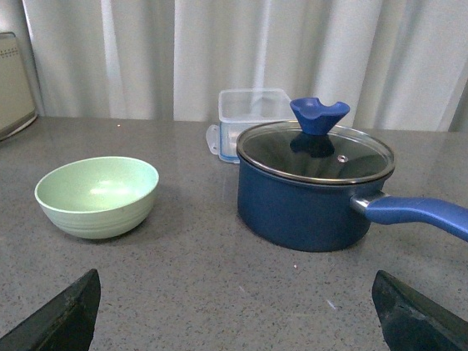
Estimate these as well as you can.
Which of the green bowl at (97, 195) and the blue knob at (320, 116) is the camera farther from? Return JSON.

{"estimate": "green bowl"}

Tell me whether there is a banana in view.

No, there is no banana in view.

Hey, how wide's the green bowl at (97, 195)? (Unit: centimetres) Return JSON.

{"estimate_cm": 11.4}

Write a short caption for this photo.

Kitchenware on a speckled countertop

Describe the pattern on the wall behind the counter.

Vertical panels with grooves

